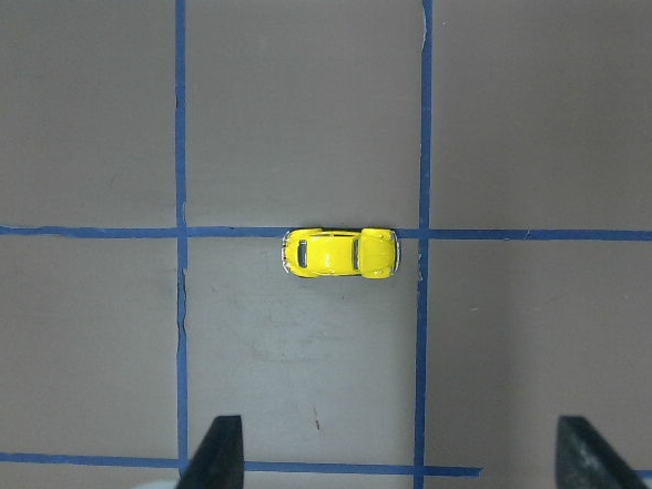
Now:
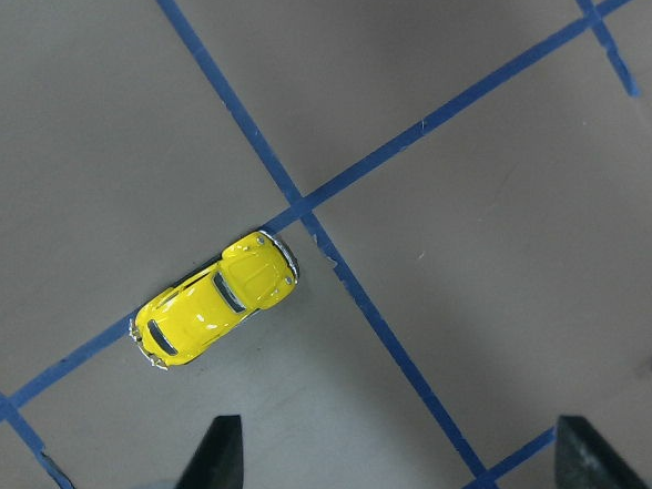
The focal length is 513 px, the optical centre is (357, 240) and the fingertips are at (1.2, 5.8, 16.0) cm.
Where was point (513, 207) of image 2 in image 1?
[548, 318]
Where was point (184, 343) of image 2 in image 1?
[311, 265]
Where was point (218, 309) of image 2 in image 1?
[345, 260]
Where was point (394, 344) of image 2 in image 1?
[422, 349]
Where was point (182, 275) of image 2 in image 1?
[331, 226]
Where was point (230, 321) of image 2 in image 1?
[344, 270]
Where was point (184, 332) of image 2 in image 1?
[315, 259]
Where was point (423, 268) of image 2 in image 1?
[470, 316]
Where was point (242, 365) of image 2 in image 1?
[327, 300]
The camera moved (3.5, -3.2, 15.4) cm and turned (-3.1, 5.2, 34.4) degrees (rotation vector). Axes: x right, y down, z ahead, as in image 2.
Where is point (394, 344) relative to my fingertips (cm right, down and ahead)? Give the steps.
Same point in image 1: (422, 349)
Lens distortion: small
Without the rotation = (422, 349) rotated by (3.1, -5.2, -34.4) degrees = (419, 280)
Disparity in y = 280 - 344 = -64 px
Pixels from centre = 280 - 240 = 40 px
Depth = (focal length * move down - pixels from centre * move ahead) / disparity = (513 * (-3.2) - 40 * 15.4) / (-64) = (-1641.6 - 616) / (-64) = -2257.6 / (-64) = 35.3 cm
Right of the camera = (x - centre x) * depth / focal length = (394 - 357) * 35.3 / 513 = 2.5 cm
Down from the camera = (y - centre y) * depth / focal length = (344 - 240) * 35.3 / 513 = 7.2 cm
From the fingertips = (right, down, depth) - fingertips = (2.5, 7.2, 35.3) - (1.2, 5.8, 16.0) = (1.3, 1.4, 19.3) cm
Would the fingertips close on that exact spot? no
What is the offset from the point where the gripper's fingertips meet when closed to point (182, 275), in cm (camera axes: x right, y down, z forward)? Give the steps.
Same point in image 1: (331, 226)
Lens distortion: small
Without the rotation = (331, 226) rotated by (3.1, -5.2, -34.4) degrees = (275, 231)
Disparity in x = 275 - 182 = 93 px
Pixels from centre = 275 - 357 = -82 px
Depth = (focal length * move right - pixels from centre * move ahead) / disparity = (513 * 3.5 - (-82) * 15.4) / 93 = (1795.5 - (-1262.8)) / 93 = 3058.3 / 93 = 32.9 cm
Right of the camera = (x - centre x) * depth / focal length = (182 - 357) * 32.9 / 513 = -11.2 cm
Down from the camera = (y - centre y) * depth / focal length = (275 - 240) * 32.9 / 513 = 2.2 cm
From the fingertips = (right, down, depth) - fingertips = (-11.2, 2.2, 32.9) - (1.2, 5.8, 16.0) = (-12.4, -3.6, 16.9) cm
Would the fingertips close on that exact spot? no
